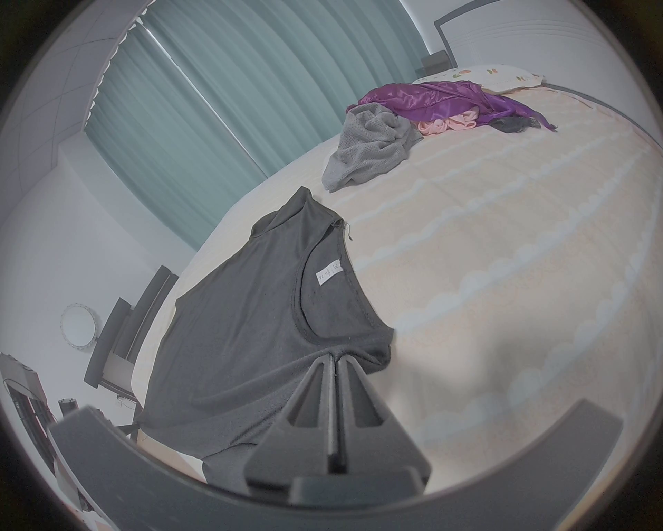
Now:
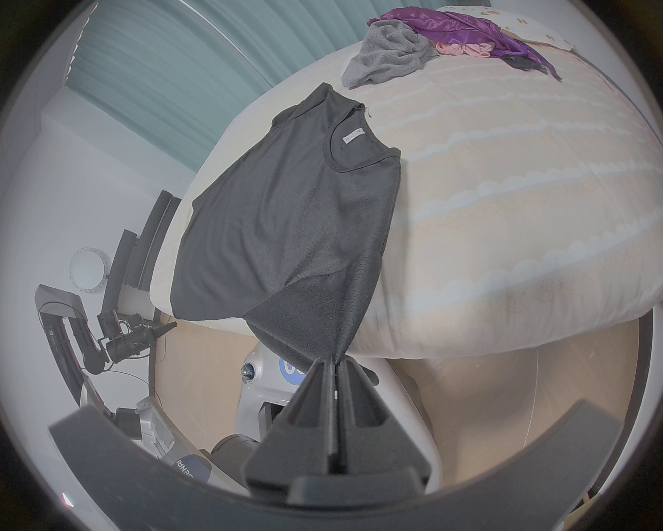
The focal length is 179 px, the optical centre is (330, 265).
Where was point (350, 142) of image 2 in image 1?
[324, 284]
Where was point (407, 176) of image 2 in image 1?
[400, 363]
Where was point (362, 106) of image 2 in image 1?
[341, 222]
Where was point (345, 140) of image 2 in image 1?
[319, 279]
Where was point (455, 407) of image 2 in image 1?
out of view
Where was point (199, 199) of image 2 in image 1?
[182, 300]
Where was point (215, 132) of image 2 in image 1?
[216, 216]
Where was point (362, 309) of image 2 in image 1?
out of view
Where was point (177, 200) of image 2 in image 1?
[174, 278]
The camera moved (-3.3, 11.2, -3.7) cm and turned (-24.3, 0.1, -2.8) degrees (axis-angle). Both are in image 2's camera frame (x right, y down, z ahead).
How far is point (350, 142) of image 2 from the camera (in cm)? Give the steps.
Same point in image 1: (324, 284)
Lens distortion: too large to triangulate
Depth by eye ≈ 22.4 cm
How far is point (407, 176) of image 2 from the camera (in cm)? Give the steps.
Same point in image 1: (400, 363)
Lens distortion: too large to triangulate
Depth by eye ≈ 16.8 cm
